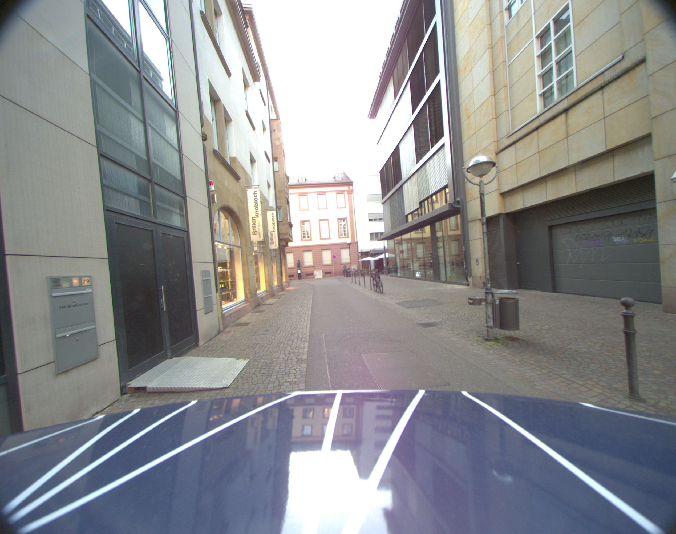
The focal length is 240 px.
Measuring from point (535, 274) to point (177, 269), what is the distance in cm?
1119

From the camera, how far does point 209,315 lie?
5.58 meters

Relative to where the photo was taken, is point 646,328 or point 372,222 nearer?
point 646,328

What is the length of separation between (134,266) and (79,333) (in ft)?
3.93

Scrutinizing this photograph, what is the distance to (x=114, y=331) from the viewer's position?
314 centimetres

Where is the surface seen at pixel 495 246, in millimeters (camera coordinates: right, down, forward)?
(6673, -863, 10249)

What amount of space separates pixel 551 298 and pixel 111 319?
36.5 feet

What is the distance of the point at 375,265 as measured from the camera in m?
39.7

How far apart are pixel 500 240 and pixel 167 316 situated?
1142 cm

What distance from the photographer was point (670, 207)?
4865 mm

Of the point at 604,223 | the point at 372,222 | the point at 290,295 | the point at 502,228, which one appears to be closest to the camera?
the point at 604,223

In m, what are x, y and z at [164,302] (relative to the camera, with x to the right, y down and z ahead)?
(-3.00, 0.61, 4.22)

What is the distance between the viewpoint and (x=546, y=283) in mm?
8450

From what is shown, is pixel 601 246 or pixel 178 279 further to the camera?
pixel 601 246

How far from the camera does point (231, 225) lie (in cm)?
881

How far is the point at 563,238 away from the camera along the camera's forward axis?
7832 mm

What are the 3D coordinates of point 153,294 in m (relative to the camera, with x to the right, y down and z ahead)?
(-2.96, 0.45, 3.90)

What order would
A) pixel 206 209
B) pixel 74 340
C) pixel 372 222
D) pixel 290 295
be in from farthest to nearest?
pixel 372 222 → pixel 290 295 → pixel 206 209 → pixel 74 340

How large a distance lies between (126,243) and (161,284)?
963 millimetres

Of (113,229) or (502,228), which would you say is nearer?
(113,229)

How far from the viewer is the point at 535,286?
8863 mm

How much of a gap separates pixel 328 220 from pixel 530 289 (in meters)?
28.9

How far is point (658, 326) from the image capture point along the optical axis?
4826mm
